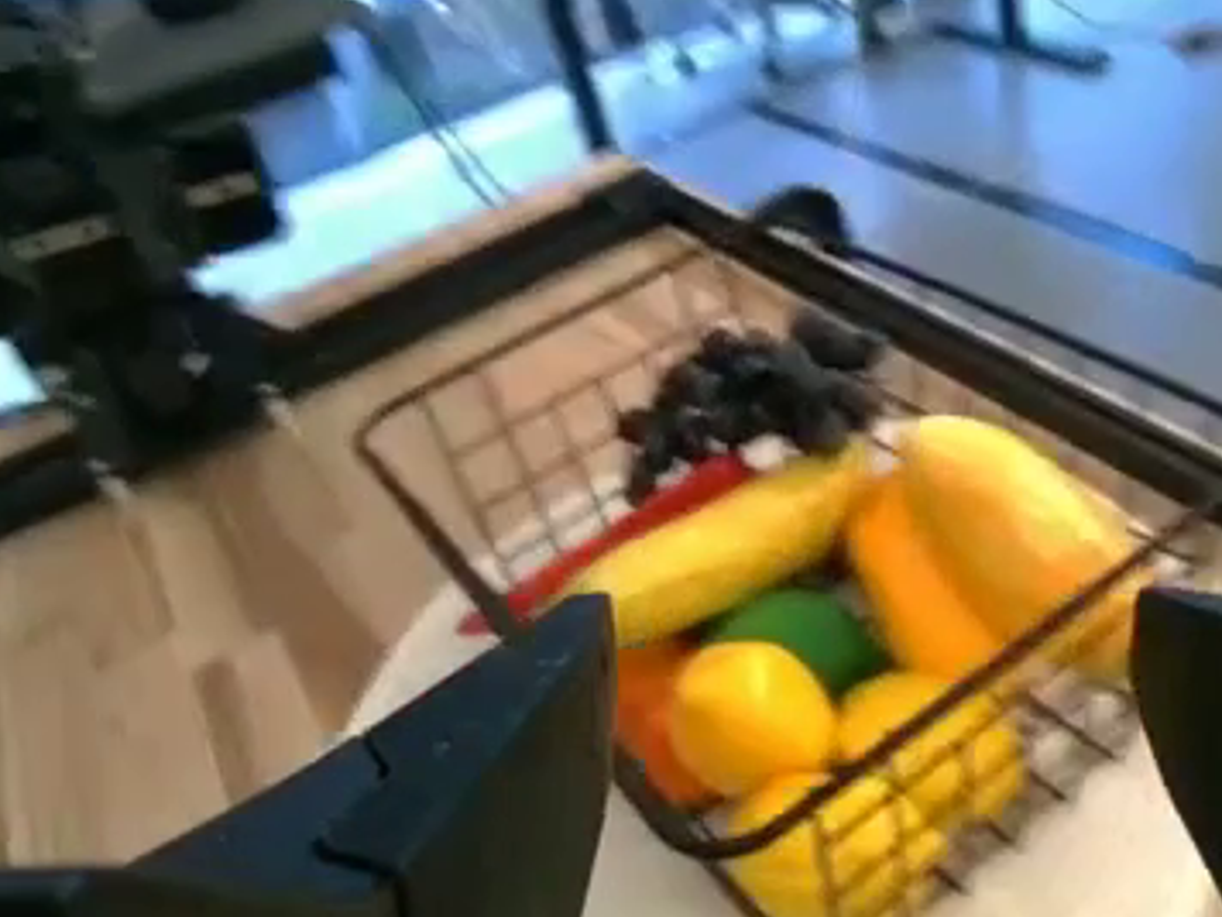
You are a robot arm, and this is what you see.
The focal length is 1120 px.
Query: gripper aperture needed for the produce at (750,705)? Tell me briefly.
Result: Just about 0.06 m.
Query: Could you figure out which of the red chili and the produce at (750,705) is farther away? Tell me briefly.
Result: The more distant is the red chili.
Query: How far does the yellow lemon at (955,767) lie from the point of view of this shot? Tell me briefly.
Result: Close to 0.37 m.
